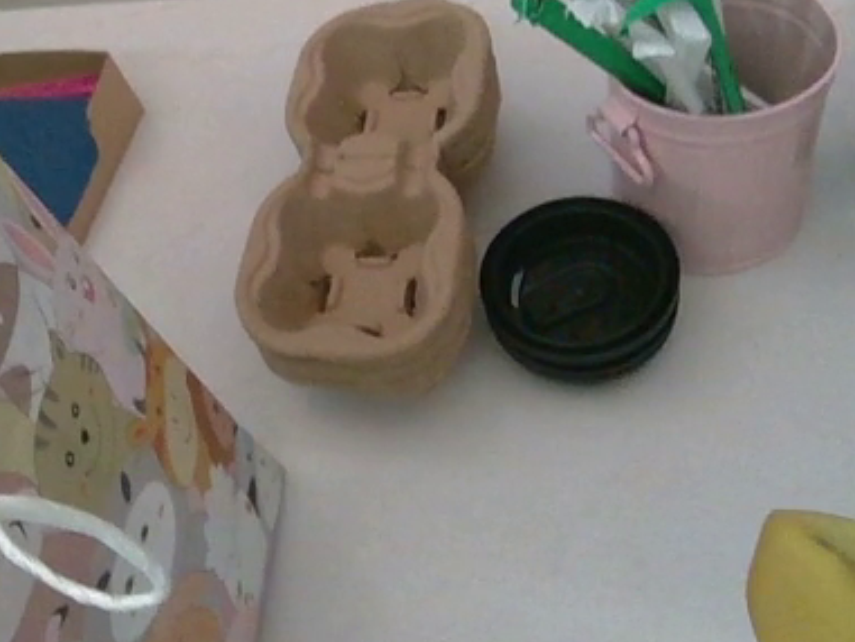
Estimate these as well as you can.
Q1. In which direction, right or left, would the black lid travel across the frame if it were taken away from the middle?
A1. right

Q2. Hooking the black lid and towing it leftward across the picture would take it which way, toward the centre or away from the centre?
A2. toward the centre

